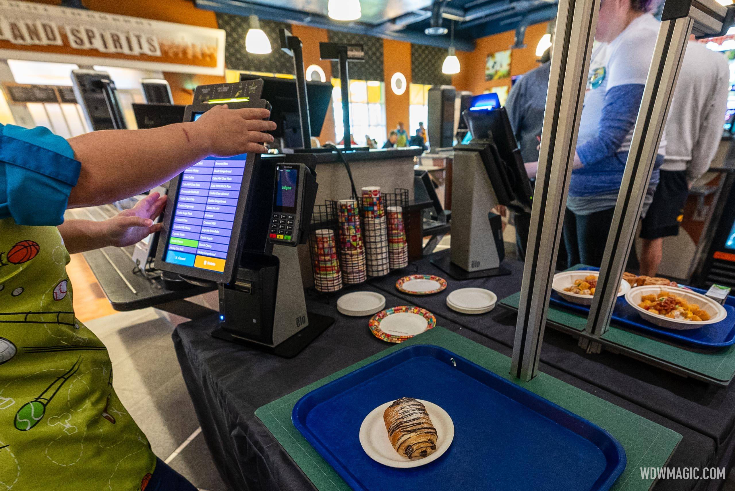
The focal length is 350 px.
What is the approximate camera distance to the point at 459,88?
10.2 m

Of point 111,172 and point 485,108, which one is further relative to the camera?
point 485,108

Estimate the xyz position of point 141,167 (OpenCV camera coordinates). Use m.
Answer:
(-0.35, -0.12, 0.53)

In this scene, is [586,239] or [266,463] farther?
[586,239]

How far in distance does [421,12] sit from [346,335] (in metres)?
7.90

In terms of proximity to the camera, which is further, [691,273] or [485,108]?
[691,273]

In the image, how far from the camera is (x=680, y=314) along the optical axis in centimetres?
79

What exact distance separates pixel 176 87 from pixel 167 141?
21.8 ft

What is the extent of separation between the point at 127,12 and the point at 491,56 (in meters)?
8.14

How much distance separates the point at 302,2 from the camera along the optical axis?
20.4 feet

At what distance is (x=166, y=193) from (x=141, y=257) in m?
0.26

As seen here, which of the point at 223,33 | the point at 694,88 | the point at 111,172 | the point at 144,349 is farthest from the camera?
the point at 223,33

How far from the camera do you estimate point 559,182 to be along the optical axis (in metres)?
0.51

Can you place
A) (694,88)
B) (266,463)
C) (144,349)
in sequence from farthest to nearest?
(144,349) → (694,88) → (266,463)

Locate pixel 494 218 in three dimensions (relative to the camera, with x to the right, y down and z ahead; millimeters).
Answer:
(474, -101, 1295)

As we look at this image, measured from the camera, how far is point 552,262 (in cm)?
56

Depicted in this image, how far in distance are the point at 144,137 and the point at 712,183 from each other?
363 centimetres

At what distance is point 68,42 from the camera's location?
480cm

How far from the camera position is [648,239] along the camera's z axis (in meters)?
2.07

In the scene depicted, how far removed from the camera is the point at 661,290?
0.89 m

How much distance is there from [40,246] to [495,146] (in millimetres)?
1206

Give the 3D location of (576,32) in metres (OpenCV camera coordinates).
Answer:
(0.27, -0.28, 0.45)

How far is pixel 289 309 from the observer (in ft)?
2.94
